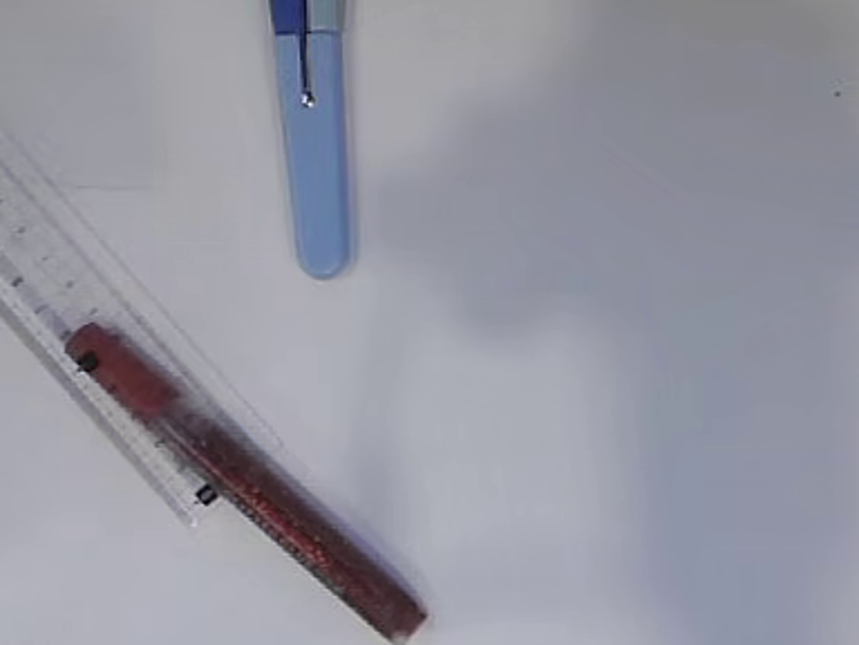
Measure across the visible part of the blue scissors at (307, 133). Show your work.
Actual size ≈ 1.9 cm
Edge pixels: (283, 134), (348, 132)
Size in the image = √((348 − 283)² + (134 − 132)²) = 65 px
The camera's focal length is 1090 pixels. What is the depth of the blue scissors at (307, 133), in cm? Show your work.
Distance = focal length × actual size / size in the image = 1090 × 1.9 / 65 = 31.9 cm
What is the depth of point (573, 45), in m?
0.321
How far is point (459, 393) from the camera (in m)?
0.329
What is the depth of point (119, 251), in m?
0.326
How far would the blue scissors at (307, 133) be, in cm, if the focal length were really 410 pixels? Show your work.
Distance = focal length × actual size / size in the image = 410 × 1.9 / 65 = 12.0 cm
